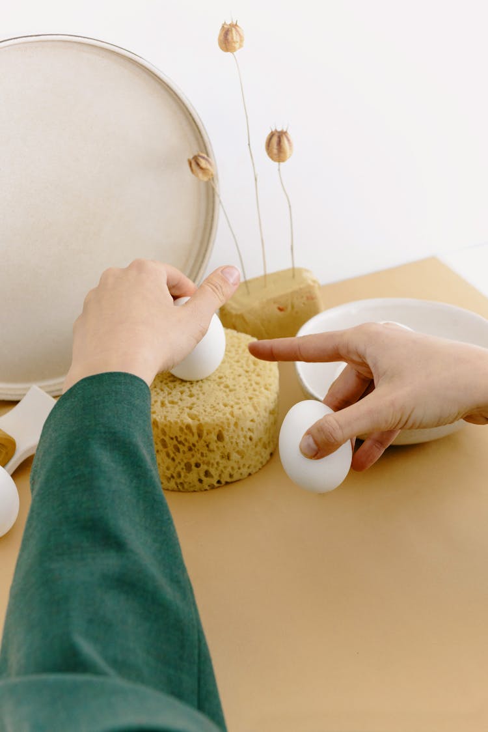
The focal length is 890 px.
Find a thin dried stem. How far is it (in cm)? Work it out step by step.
Position in the image: (254, 170)
Edge pixels: (234, 53), (265, 286)
Span in the image = sqrt((265 - 234)**2 + (286 - 53)**2) = 235 px
True span ~ 21.0 cm
Distance from the camera = focal length * true span / span in the image = 890 * 21.0 / 235 = 79.5 cm
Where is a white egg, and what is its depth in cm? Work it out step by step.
Position in the image: (306, 466)
Edge pixels: (293, 406), (328, 490)
Span in the image = sqrt((328 - 293)**2 + (490 - 406)**2) = 91 px
True span ~ 6.0 cm
Distance from the camera = focal length * true span / span in the image = 890 * 6.0 / 91 = 58.7 cm
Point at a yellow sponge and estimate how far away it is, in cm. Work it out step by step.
Position in the image: (216, 421)
Edge pixels: (165, 488), (262, 361)
Span in the image = sqrt((262 - 165)**2 + (488 - 361)**2) = 160 px
True span ~ 12.1 cm
Distance from the camera = focal length * true span / span in the image = 890 * 12.1 / 160 = 67.3 cm
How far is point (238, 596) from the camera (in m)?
0.61
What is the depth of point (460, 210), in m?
0.93
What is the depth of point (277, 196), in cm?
85.2
